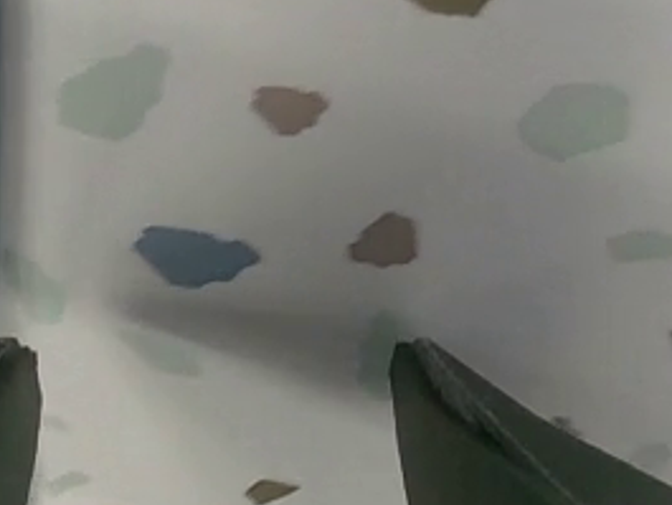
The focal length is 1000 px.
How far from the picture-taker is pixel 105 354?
16.8cm

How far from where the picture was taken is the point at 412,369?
0.139 m

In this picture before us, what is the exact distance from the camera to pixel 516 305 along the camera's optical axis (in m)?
0.148

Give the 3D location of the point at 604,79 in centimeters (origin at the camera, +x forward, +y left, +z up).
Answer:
(12.8, -3.3, 2.1)

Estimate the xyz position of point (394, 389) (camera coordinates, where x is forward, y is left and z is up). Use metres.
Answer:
(0.155, -0.009, -0.021)

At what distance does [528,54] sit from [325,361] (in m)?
0.059

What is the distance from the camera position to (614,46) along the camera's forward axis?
125 mm

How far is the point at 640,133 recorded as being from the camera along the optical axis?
0.131 metres

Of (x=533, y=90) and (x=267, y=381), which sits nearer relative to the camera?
(x=533, y=90)

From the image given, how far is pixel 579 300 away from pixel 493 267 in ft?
0.042

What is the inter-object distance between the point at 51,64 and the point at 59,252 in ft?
0.107

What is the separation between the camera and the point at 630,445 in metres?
0.157

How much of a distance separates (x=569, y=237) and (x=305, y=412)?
0.053 meters

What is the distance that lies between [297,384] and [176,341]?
2.1 cm

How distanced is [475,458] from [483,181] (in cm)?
4.6

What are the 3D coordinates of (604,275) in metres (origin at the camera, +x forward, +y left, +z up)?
(0.143, -0.037, -0.003)

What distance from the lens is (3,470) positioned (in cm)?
12.1

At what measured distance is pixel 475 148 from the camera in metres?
0.136

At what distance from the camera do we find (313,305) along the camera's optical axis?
155 millimetres
